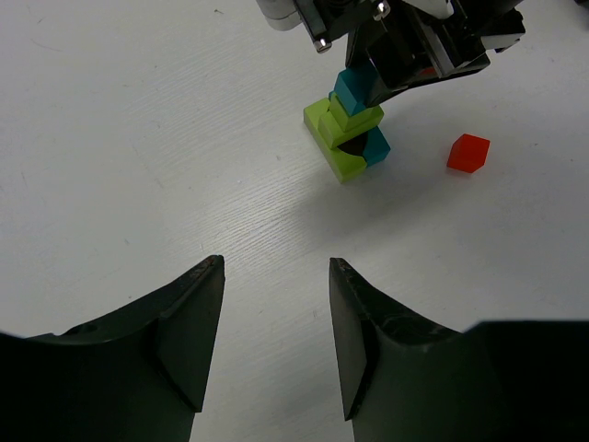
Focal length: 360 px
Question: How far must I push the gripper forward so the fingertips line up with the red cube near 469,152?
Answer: 17.2 centimeters

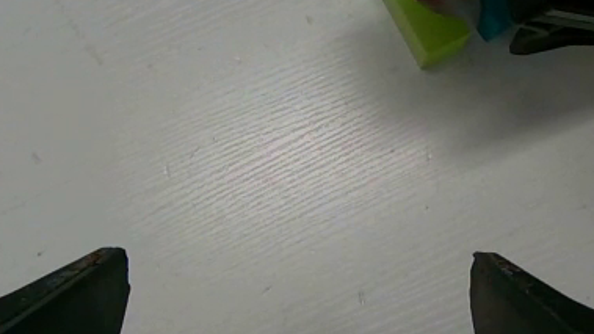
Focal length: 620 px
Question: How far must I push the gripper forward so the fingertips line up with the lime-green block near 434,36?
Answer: 17.4 centimeters

